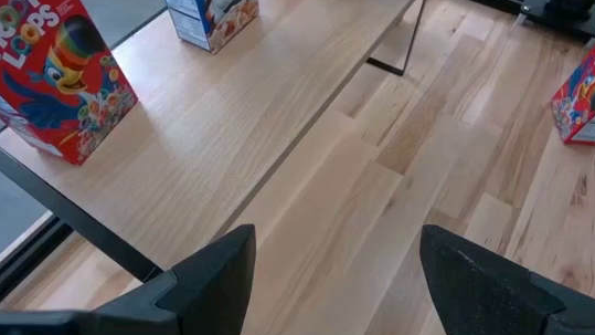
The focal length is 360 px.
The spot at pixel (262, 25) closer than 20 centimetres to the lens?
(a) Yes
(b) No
(b)
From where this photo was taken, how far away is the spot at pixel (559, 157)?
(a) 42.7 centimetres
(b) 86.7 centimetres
(a)
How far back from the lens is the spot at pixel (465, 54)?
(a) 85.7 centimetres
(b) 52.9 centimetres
(b)
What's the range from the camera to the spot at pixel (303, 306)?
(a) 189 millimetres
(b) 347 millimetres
(b)
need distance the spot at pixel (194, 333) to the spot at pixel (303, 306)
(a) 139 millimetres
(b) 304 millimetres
(b)
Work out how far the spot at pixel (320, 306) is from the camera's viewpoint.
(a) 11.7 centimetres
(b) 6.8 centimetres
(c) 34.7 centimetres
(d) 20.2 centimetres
(c)
